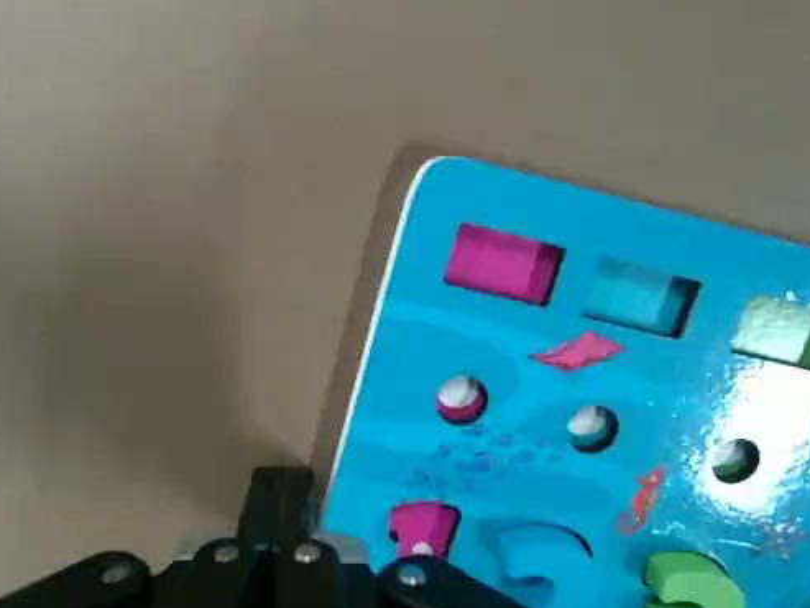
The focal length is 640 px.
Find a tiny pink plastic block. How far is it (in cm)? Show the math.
Pixel: (490, 262)
Endpoints: (452, 252), (554, 278)
Size in the image = √((554 − 452)² + (278 − 252)²) = 105 px
Actual size ≈ 2.4 cm
Distance from the camera = focal length × actual size / size in the image = 640 × 2.4 / 105 = 14.6 cm
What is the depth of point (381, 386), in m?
0.144
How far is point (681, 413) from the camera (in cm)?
14.9
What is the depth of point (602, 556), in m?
0.156
